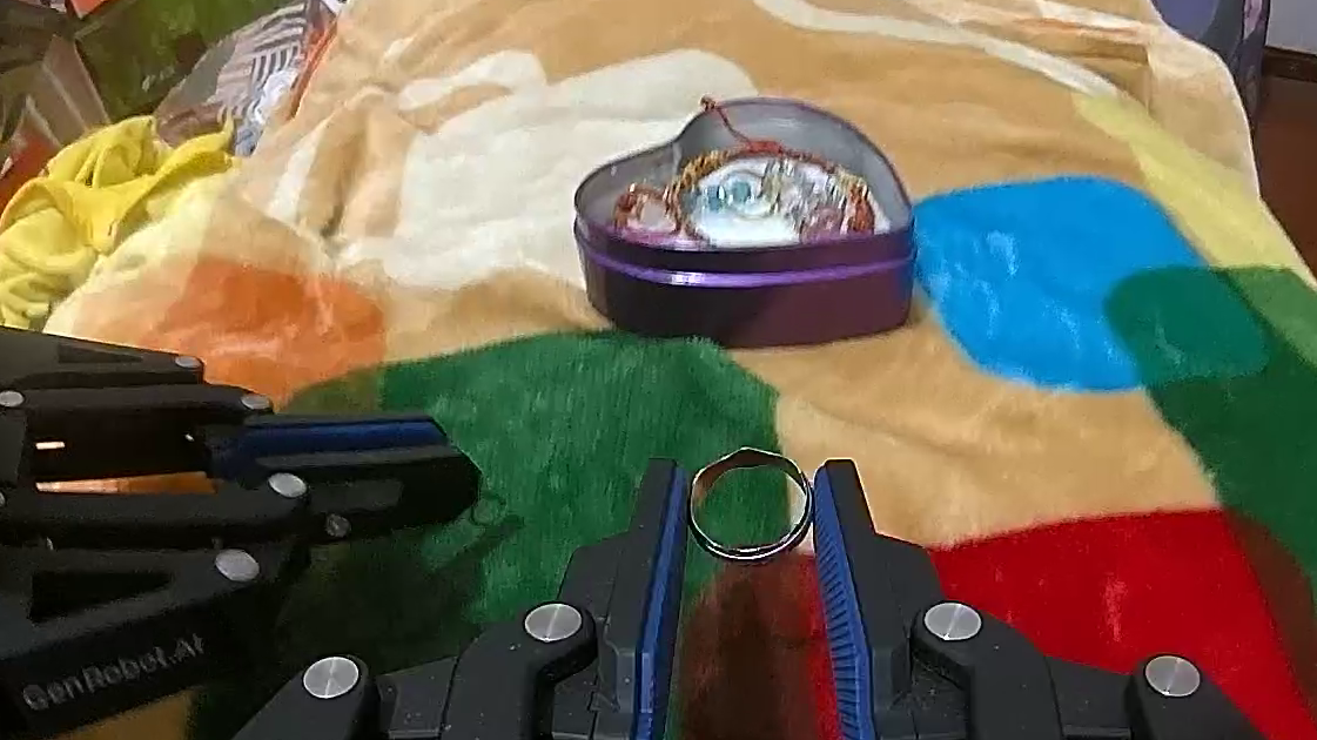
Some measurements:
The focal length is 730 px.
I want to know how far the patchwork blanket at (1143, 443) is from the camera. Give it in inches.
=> Around 6.3 inches
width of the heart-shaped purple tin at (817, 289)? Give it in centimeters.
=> Around 9.4 centimeters
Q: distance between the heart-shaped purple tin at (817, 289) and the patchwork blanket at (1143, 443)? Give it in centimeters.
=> Around 9.6 centimeters
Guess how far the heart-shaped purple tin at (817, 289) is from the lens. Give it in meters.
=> Around 0.194 meters
